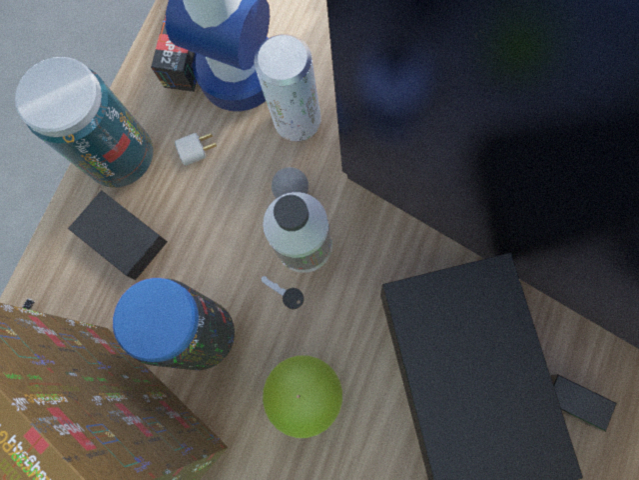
<question>I want to know how far the box at pixel (117, 235) is from the charger at pixel (192, 148). Roughly is fine. Don't use digits.</question>
<answer>twelve centimetres</answer>
<question>Measure how far the can at pixel (289, 86) and the jar at pixel (172, 325) are from each other. Roughly is fine. Don't use digits.</question>
<answer>twenty-four centimetres</answer>
<question>Check whether the distance from the camera to the can at pixel (289, 86) is below 100 centimetres.</question>
<answer>yes</answer>
<question>Compute the depth of the charger at pixel (192, 148) in camera coordinates. Roughly is fine. Don't use digits.</question>
<answer>sixty-six centimetres</answer>
<question>At what distance from the camera does the box at pixel (117, 235) appear? Roughly is fine. Don't use digits.</question>
<answer>sixty-three centimetres</answer>
